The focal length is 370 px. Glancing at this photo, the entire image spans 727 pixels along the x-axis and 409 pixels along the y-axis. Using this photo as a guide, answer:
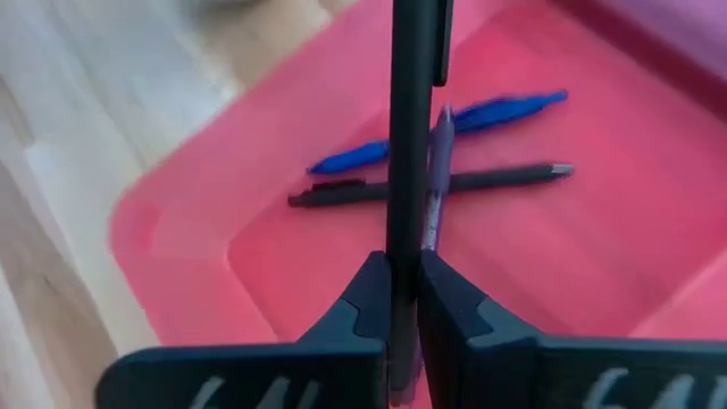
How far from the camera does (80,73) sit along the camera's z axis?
0.27m

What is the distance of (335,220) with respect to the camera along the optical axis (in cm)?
20.1

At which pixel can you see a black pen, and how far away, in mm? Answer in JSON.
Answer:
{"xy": [409, 136], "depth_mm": 87}

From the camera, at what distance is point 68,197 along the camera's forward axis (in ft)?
0.78

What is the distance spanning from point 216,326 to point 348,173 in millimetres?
109

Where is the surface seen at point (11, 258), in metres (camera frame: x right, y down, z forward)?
(-0.228, 0.034, 0.232)

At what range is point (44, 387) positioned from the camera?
20.4 centimetres

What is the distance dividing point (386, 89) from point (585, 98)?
4.24 inches

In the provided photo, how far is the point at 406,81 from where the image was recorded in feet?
0.27

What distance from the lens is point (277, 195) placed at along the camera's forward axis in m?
0.21

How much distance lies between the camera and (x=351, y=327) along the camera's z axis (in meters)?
0.06

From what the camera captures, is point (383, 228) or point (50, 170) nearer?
point (383, 228)

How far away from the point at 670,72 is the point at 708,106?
0.02m

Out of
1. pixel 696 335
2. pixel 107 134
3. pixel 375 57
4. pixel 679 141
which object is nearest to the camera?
pixel 696 335

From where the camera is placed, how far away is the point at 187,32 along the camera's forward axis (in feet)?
0.85

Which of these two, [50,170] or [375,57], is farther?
[50,170]

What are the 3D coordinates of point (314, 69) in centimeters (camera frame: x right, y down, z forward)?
(-3.5, -8.5, 23.1)

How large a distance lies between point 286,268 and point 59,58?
252 mm
